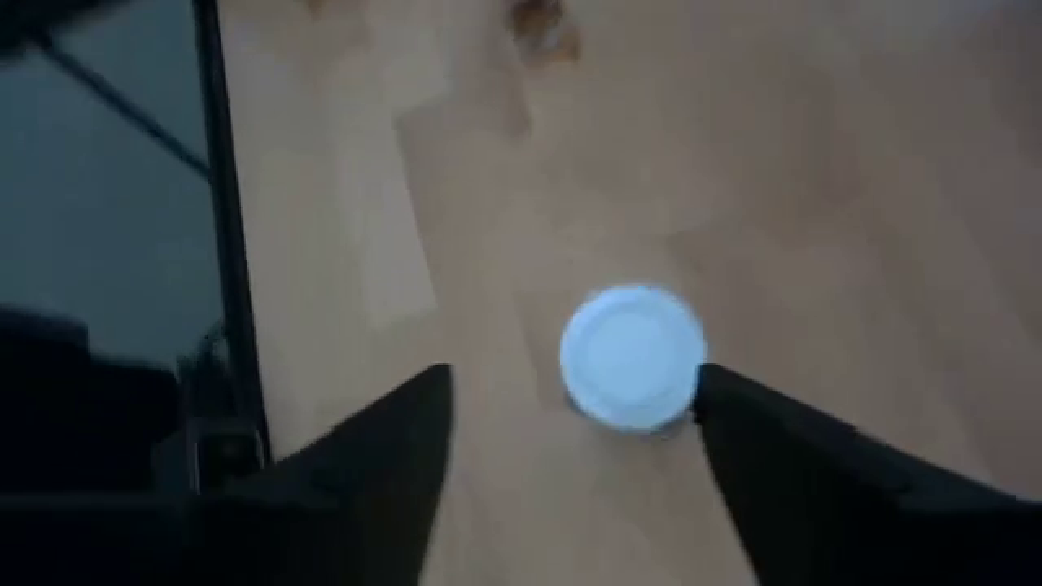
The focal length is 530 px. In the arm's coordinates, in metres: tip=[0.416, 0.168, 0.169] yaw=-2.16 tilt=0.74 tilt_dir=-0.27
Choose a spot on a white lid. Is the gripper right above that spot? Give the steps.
White lid: at (630, 341)
Going straight down, the gripper lands at: (611, 414)
Gap right in the picture ≈ 0.007 m
Gap up in the picture ≈ 0.022 m
Picture right, in the arm's axes = (cos(yaw), sin(yaw)) = (cos(-2.16), sin(-2.16)) = (-0.556, -0.831)
Picture up, in the arm's axes = (-sin(yaw), cos(yaw)) = (0.831, -0.556)
Move = gap right × picture right + gap up × picture up = 0.007 × (-0.556, -0.831) + 0.022 × (0.831, -0.556) = (0.014, -0.018) m
Goal = tip + move = (0.416, 0.168) + (0.014, -0.018) = (0.430, 0.150) m
Length of the move = √(0.014² + (-0.018)²) = 0.023 m
Lined up (within 0.02 m)? 0.023 ≥ 0.02, so no
